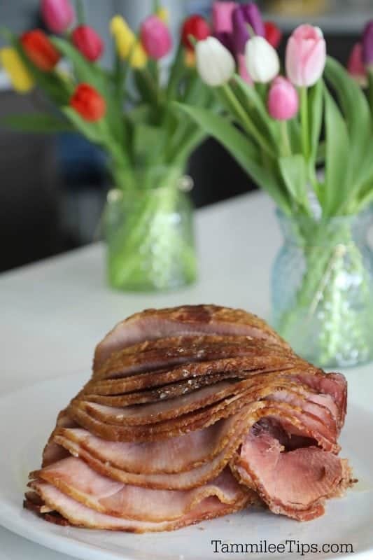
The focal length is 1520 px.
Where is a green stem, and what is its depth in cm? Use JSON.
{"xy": [245, 118], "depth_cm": 150.7}
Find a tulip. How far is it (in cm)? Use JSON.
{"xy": [306, 56], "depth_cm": 142.8}
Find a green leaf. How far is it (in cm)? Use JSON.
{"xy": [335, 159], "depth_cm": 151.4}
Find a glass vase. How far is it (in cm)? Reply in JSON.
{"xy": [151, 232], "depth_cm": 182.5}
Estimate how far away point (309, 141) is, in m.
1.52
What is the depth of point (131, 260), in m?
1.81
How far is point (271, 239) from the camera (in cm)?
201.4
